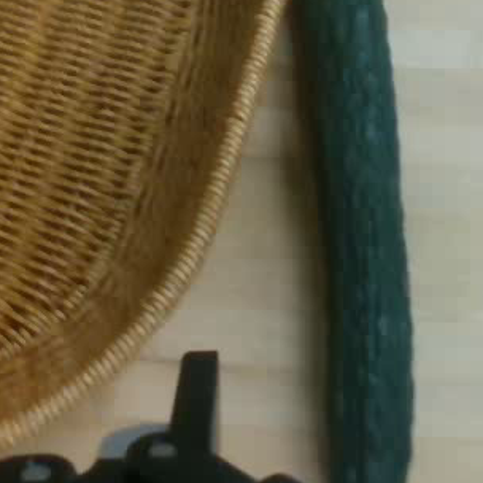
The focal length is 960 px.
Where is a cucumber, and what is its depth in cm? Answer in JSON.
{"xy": [342, 48], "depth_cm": 40.5}
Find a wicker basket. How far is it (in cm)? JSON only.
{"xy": [99, 53], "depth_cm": 43.8}
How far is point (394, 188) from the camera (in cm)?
39.0
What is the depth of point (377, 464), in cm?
35.6
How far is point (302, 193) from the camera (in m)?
0.42
